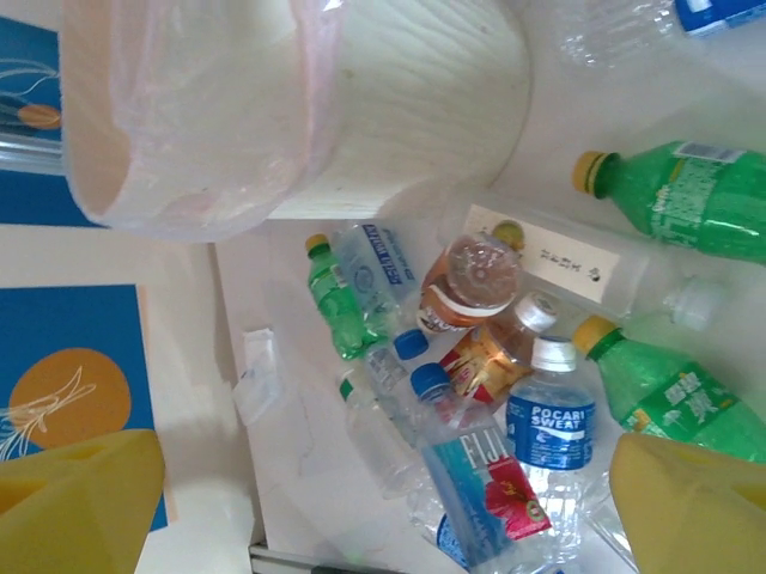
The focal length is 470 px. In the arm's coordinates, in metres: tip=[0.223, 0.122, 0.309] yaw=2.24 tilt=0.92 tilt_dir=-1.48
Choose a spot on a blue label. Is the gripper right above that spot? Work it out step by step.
Blue label: pixel (552, 437)
Where the gripper would land: (737, 337)
Offset right in the image ≈ -0.093 m
Offset up in the image ≈ -0.073 m
Image right, in the arm's axes = (cos(yaw), sin(yaw)) = (cos(2.24), sin(2.24)) = (-0.620, 0.784)
Image up, in the arm's axes = (-sin(yaw), cos(yaw)) = (-0.784, -0.620)
Move = offset right × image right + offset up × image up = -0.093 × (-0.620, 0.784) + (-0.073) × (-0.784, -0.620) = (0.115, -0.028) m
Target = tip + move = (0.223, 0.122) + (0.115, -0.028) = (0.338, 0.094) m
Length of the move = √(0.115² + (-0.028)²) = 0.118 m
Lined up (within 0.02 m)? 0.118 ≥ 0.02, so no
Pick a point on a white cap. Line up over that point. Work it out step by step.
White cap: pixel (554, 353)
Where the gripper would land: (737, 337)
Offset right in the image ≈ -0.099 m
Offset up in the image ≈ -0.017 m
Image right, in the arm's axes = (cos(yaw), sin(yaw)) = (cos(2.24), sin(2.24)) = (-0.620, 0.784)
Image up, in the arm's axes = (-sin(yaw), cos(yaw)) = (-0.784, -0.620)
Move = offset right × image right + offset up × image up = -0.099 × (-0.620, 0.784) + (-0.017) × (-0.784, -0.620) = (0.075, -0.067) m
Target = tip + move = (0.223, 0.122) + (0.075, -0.067) = (0.298, 0.055) m
Length of the move = √(0.075² + (-0.067)²) = 0.101 m
Lined up before moving (within 0.02 m)? 0.101 ≥ 0.02, so no
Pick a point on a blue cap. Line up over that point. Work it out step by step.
Blue cap: pixel (411, 343)
Where the gripper would land: (737, 337)
Offset right in the image ≈ -0.251 m
Offset up in the image ≈ -0.027 m
Image right, in the arm's axes = (cos(yaw), sin(yaw)) = (cos(2.24), sin(2.24)) = (-0.620, 0.784)
Image up, in the arm's axes = (-sin(yaw), cos(yaw)) = (-0.784, -0.620)
Move = offset right × image right + offset up × image up = -0.251 × (-0.620, 0.784) + (-0.027) × (-0.784, -0.620) = (0.177, -0.180) m
Target = tip + move = (0.223, 0.122) + (0.177, -0.180) = (0.400, -0.058) m
Length of the move = √(0.177² + (-0.180)²) = 0.252 m
Lined up before moving (within 0.02 m)? 0.252 ≥ 0.02, so no
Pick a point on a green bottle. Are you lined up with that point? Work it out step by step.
Green bottle: pixel (695, 196)
Where the gripper would land: (737, 337)
Offset right in the image ≈ -0.008 m
Offset up in the image ≈ 0.082 m
Image right, in the arm's axes = (cos(yaw), sin(yaw)) = (cos(2.24), sin(2.24)) = (-0.620, 0.784)
Image up, in the arm's axes = (-sin(yaw), cos(yaw)) = (-0.784, -0.620)
Move = offset right × image right + offset up × image up = -0.008 × (-0.620, 0.784) + 0.082 × (-0.784, -0.620) = (-0.059, -0.057) m
Target = tip + move = (0.223, 0.122) + (-0.059, -0.057) = (0.164, 0.065) m
Length of the move = √((-0.059)² + (-0.057)²) = 0.082 m
Lined up (within 0.02 m)? 0.082 ≥ 0.02, so no
